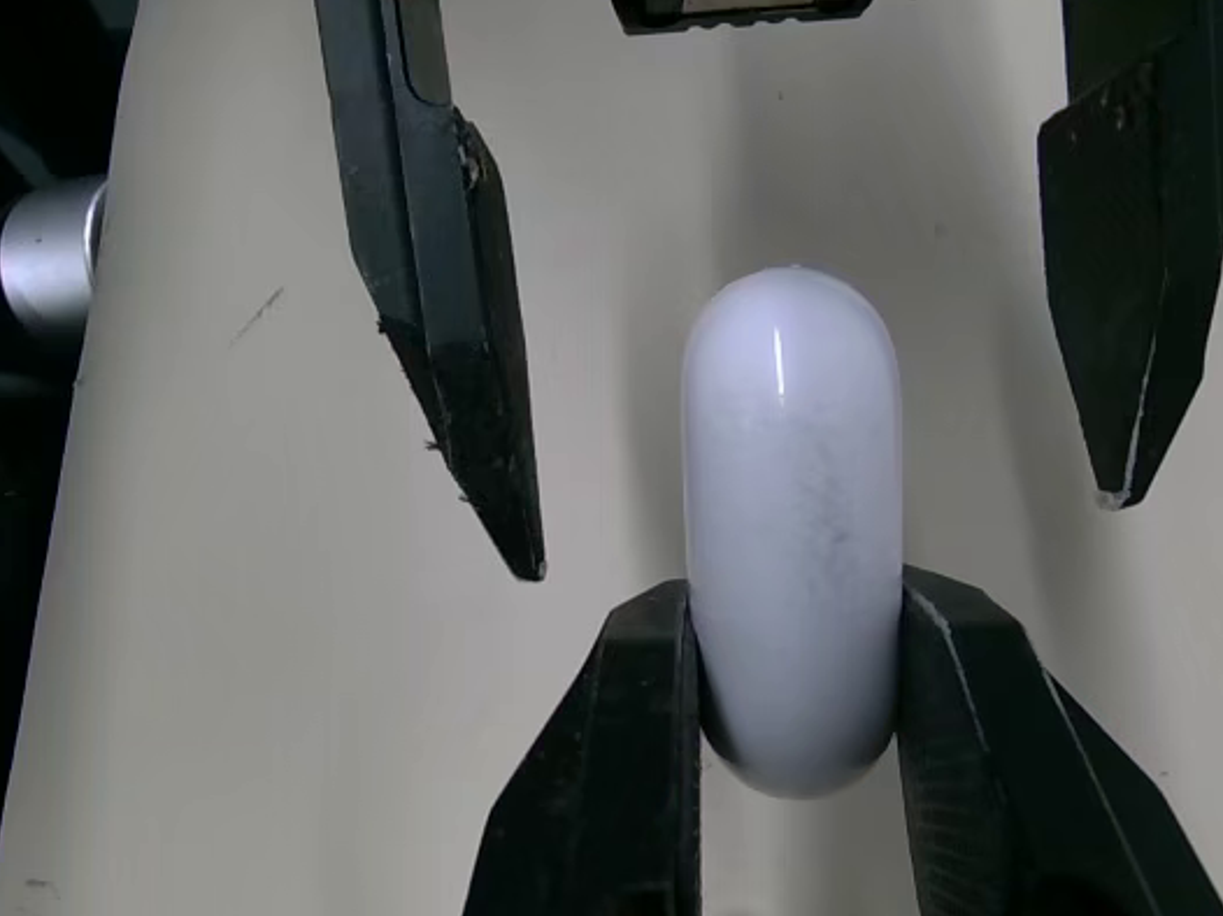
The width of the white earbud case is 2 centimeters.
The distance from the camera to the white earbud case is 8 centimeters.
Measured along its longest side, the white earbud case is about 5 centimeters.
